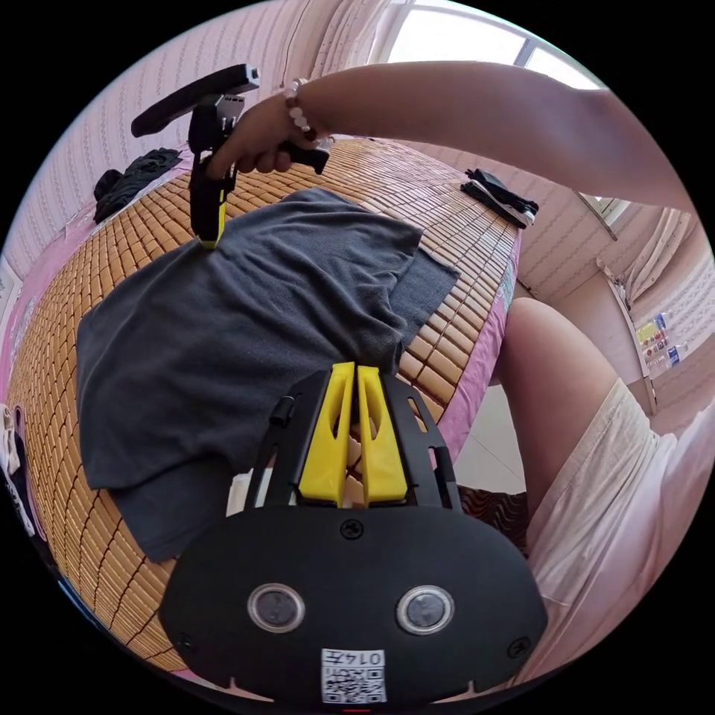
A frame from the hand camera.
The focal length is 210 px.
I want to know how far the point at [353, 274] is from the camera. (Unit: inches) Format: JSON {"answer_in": 8.7}
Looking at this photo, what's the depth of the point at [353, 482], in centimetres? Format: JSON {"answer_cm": 14.3}
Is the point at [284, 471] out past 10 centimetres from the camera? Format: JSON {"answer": false}
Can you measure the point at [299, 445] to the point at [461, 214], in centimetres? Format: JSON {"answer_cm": 57.4}
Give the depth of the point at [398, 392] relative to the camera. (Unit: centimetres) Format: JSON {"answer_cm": 9.9}
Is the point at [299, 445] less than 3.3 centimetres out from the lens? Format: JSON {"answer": false}
